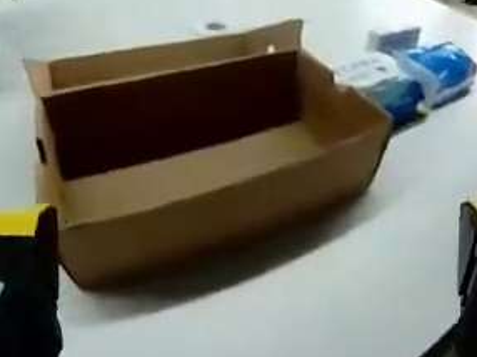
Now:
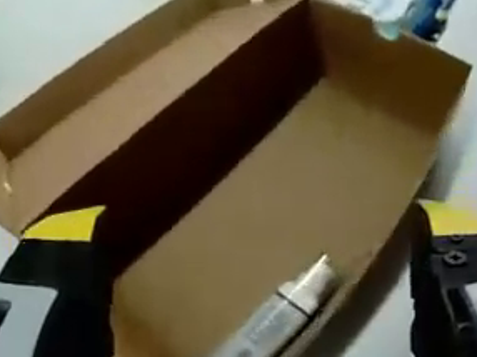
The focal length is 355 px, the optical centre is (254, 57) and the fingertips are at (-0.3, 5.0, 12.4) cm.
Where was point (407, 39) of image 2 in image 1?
[354, 93]
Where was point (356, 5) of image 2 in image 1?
[337, 72]
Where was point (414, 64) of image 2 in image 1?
[350, 113]
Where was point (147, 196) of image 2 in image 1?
[120, 136]
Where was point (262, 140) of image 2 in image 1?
[228, 142]
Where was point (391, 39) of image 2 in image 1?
[342, 91]
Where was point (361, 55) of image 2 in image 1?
[321, 104]
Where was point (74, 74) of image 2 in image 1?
[122, 55]
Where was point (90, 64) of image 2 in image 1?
[136, 54]
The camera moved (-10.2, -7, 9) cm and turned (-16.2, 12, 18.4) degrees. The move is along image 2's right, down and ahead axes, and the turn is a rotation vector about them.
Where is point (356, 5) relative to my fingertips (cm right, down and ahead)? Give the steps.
In image 1: (337, 72)
Lens distortion: small
With the camera's turn undone = (337, 72) rotated by (16.2, -12, -18.4) degrees = (248, -43)
Disparity in x = 248 - 356 = -108 px
Pixels from centre = 248 - 254 = -6 px
Depth = (focal length · move right - pixels from centre · move ahead) / disparity = (355 · (-10.2) - (-6) · 9) / (-108) = (-3621 - (-54)) / (-108) = -3567 / (-108) = 33.0 cm
Right of the camera ≈ 9.9 cm
Down from the camera ≈ -4.9 cm
Offset = (right, down, depth) - fingertips = (9.9, -4.9, 33.0) - (-0.3, 5.0, 12.4) = (10.2, -9.9, 20.6) cm
Between the fingers? no
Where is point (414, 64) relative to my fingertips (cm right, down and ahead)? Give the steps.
In image 1: (350, 113)
Lens distortion: large, but it mostly cancels out here
With the camera's turn undone = (350, 113) rotated by (16.2, -12, -18.4) degrees = (271, -7)
Disparity in x = 271 - 414 = -143 px
Pixels from centre = 271 - 254 = 17 px
Depth = (focal length · move right - pixels from centre · move ahead) / disparity = (355 · (-10.2) - 17 · 9) / (-143) = (-3621 - 153) / (-143) = -3774 / (-143) = 26.4 cm
Right of the camera ≈ 12.9 cm
Down from the camera ≈ 0.6 cm
Offset = (right, down, depth) - fingertips = (12.9, 0.6, 26.4) - (-0.3, 5.0, 12.4) = (13.2, -4.4, 14.0) cm
Between the fingers? no
